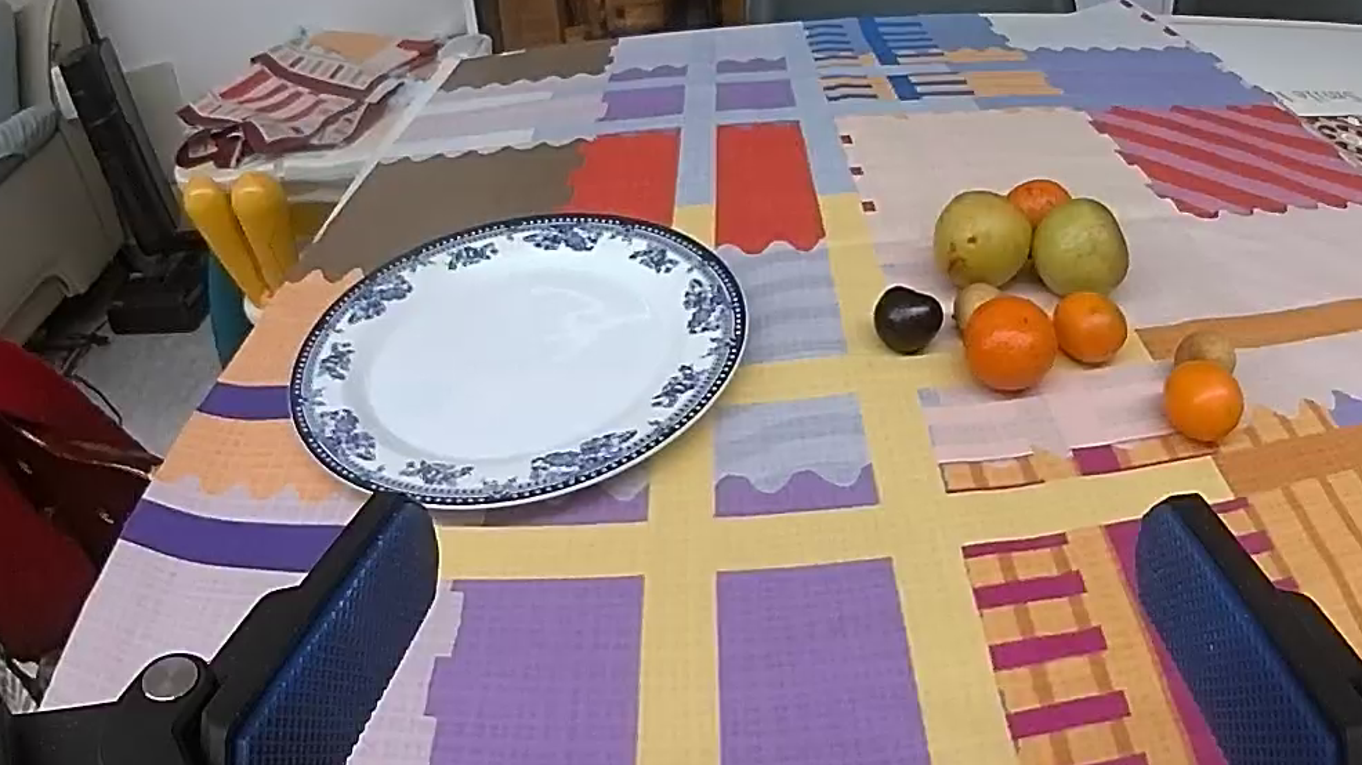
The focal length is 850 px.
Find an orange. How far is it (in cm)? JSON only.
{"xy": [1006, 340], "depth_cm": 33.9}
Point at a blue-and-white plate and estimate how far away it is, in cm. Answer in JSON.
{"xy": [522, 358], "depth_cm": 38.0}
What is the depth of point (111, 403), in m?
1.42
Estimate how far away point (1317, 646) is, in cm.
6.8
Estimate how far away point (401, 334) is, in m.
0.40
